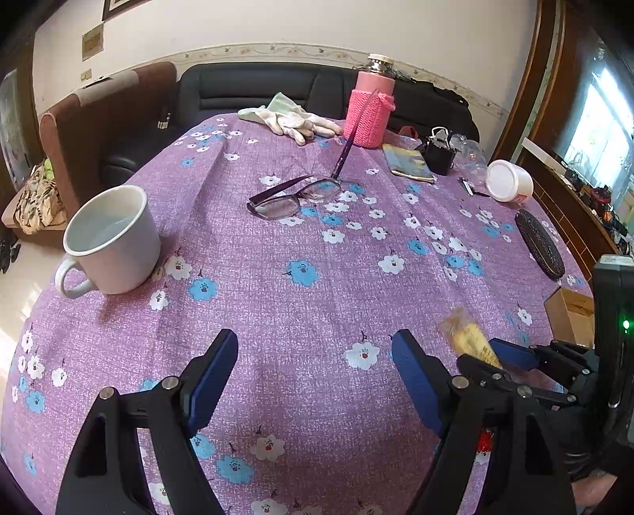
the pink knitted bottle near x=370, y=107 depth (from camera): 354 mm
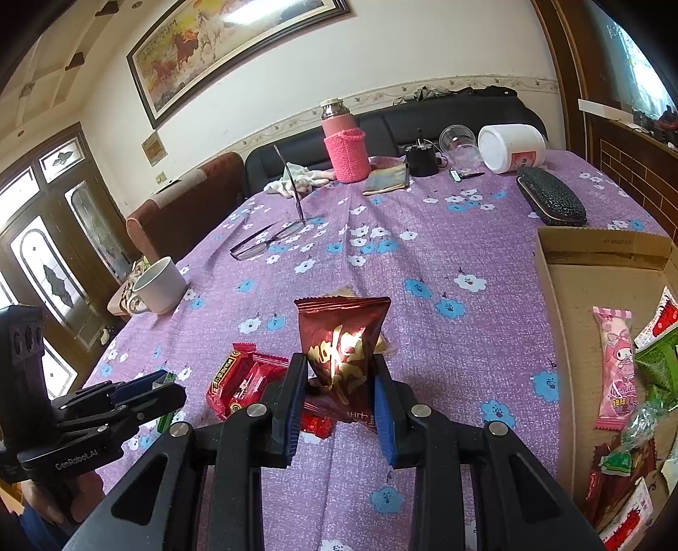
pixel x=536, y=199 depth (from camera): 232 mm
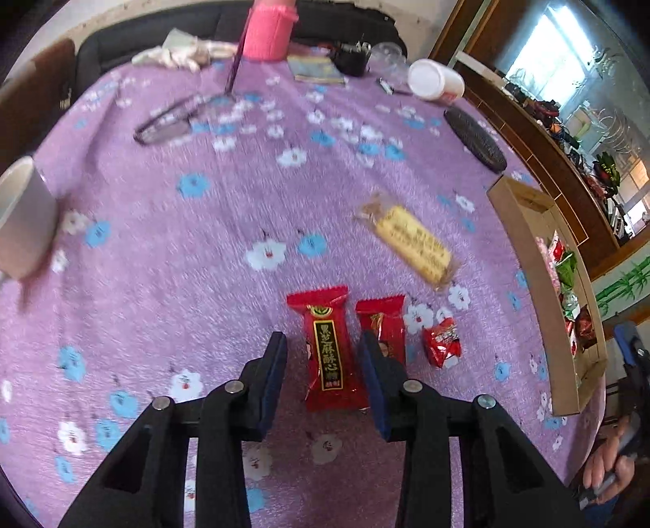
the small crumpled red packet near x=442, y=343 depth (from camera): 147 mm
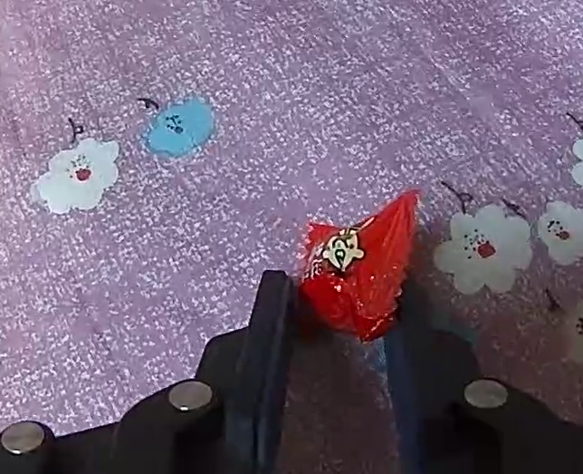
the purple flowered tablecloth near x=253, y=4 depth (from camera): 167 mm
